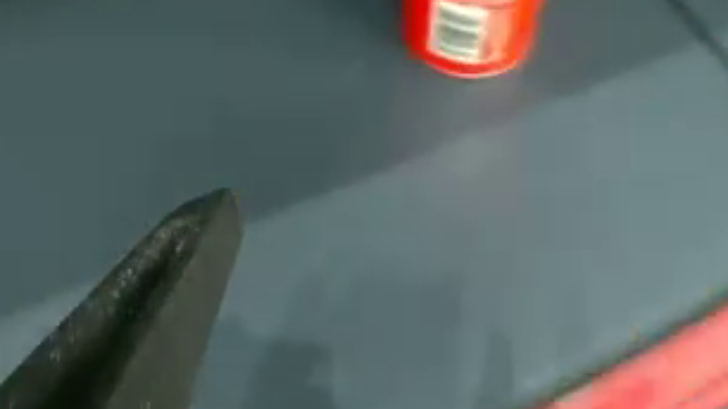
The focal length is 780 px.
Q: which of pixel <460, 234> and pixel <315, 15> does the camera see from farther away
A: Pixel <315, 15>.
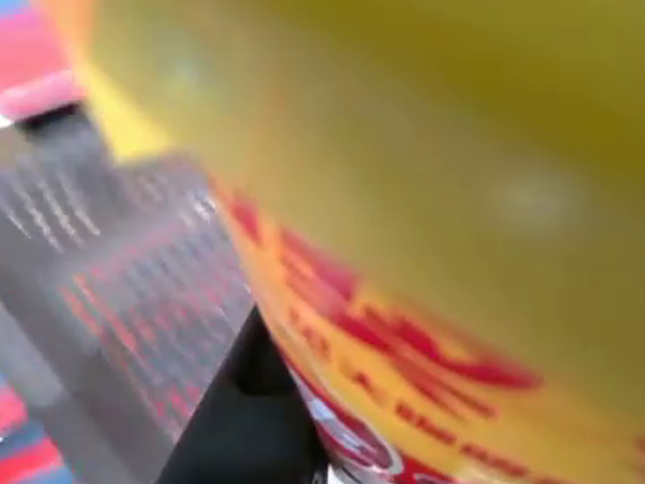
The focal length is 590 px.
Q: which of pixel <192, 260> and pixel <81, 458> does the camera see from farther away
A: Pixel <192, 260>.
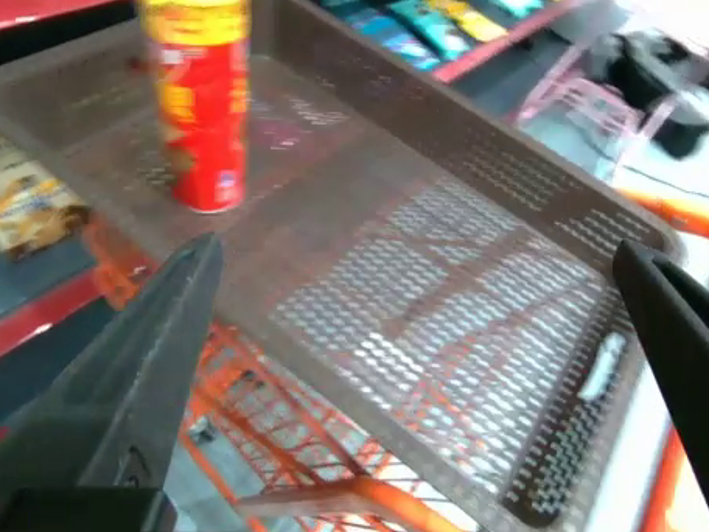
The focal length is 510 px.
Q: which of pixel <485, 151> and pixel <70, 447> does the camera see from farther away
A: Pixel <485, 151>.
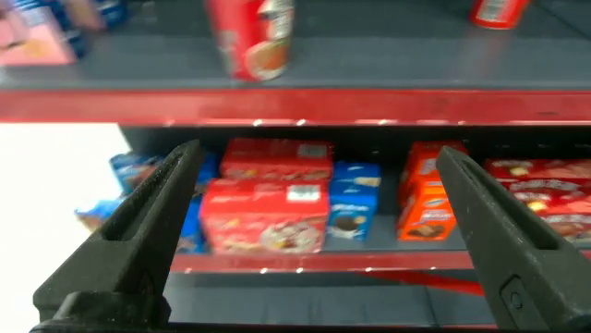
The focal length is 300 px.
Q: which of pixel <348, 113> and pixel <480, 36> does the camera see from farther away
A: Pixel <480, 36>.
